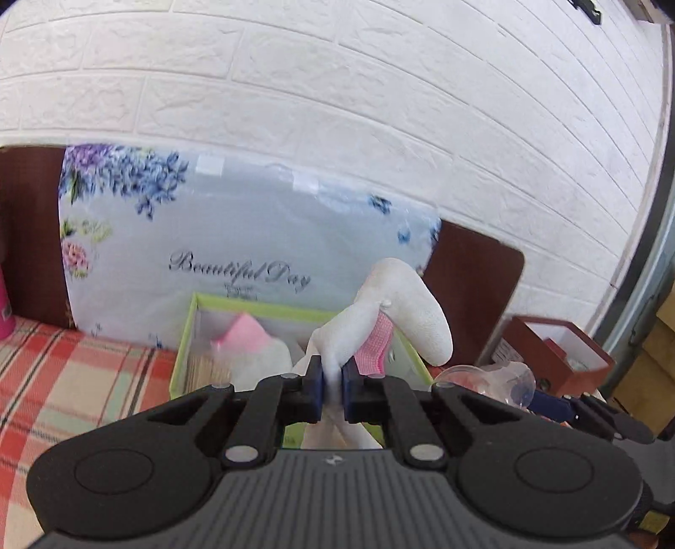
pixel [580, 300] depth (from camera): 24.5 inches
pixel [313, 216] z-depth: 13.8 inches
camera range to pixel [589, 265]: 22.4 inches
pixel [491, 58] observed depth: 12.2 inches
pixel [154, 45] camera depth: 8.9 inches
